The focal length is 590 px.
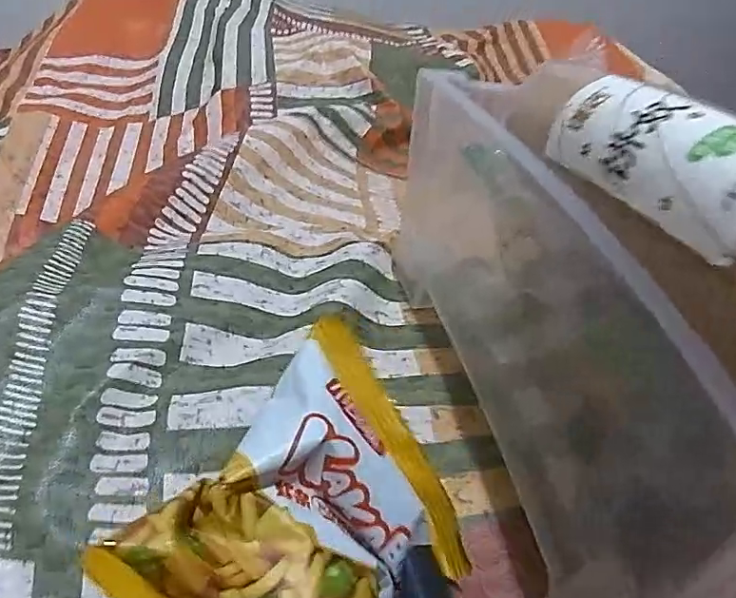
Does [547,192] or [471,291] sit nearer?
[547,192]

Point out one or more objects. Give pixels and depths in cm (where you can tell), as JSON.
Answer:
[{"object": "crinkly yellow chip bag", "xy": [282, 552], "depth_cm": 10.1}, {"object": "clear bin", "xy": [587, 410]}, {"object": "patchwork bed", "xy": [7, 334], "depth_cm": 14.5}]

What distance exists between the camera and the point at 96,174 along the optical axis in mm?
394

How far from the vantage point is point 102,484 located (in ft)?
0.394

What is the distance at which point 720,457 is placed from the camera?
69 mm

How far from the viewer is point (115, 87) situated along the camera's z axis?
45.3 centimetres

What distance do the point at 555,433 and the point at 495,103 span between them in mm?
99

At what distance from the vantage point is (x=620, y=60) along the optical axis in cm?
60.7

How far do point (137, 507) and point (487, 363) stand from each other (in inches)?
3.68

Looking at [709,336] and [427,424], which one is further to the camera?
[427,424]

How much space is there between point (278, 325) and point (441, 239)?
5.5cm

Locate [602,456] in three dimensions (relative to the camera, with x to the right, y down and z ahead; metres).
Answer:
(0.044, 0.027, 0.100)

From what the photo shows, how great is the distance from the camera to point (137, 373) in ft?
0.479

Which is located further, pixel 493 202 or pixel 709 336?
pixel 493 202

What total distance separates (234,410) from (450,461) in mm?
58

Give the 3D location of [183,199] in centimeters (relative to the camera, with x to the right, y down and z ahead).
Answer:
(-7.7, -4.4, 23.8)

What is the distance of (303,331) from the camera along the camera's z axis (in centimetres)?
17.1

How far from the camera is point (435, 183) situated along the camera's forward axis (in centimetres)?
17.4
